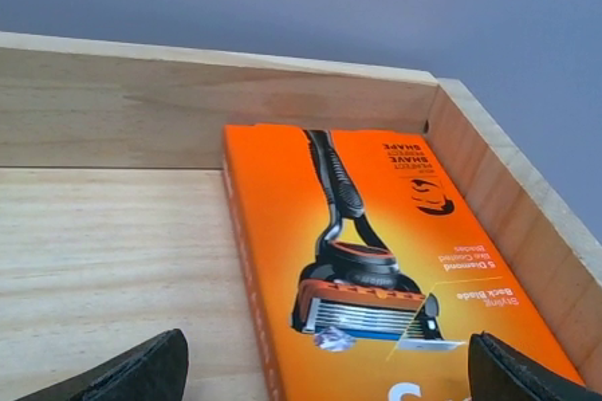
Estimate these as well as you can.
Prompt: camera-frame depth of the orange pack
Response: Approx. 190 millimetres.

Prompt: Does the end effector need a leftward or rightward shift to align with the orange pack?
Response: Right.

